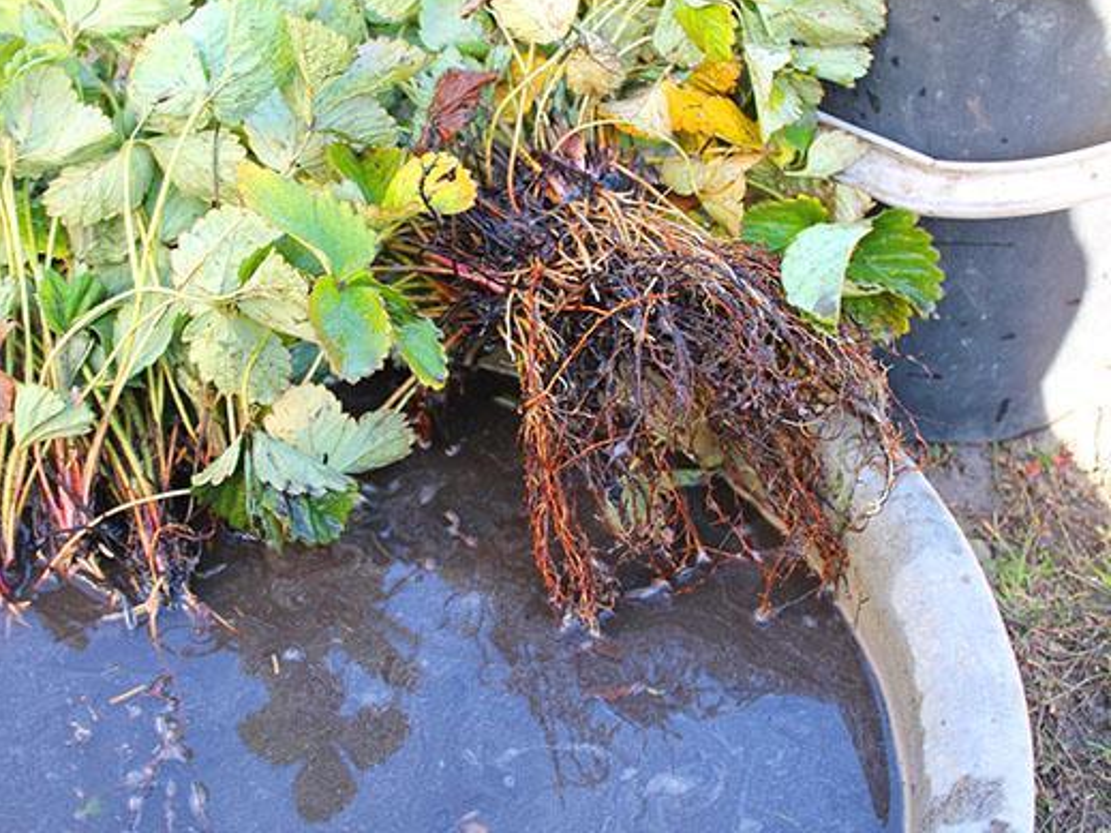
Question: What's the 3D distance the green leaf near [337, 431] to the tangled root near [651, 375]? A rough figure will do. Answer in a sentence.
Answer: The Euclidean distance from the green leaf near [337, 431] to the tangled root near [651, 375] measures 5 inches.

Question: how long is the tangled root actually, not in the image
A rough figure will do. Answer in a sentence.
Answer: At full length, the tangled root measures close to 8 inches.

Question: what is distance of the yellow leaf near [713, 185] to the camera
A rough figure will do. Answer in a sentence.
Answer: Relative to the camera, the yellow leaf near [713, 185] sits at a depth of 33 inches.

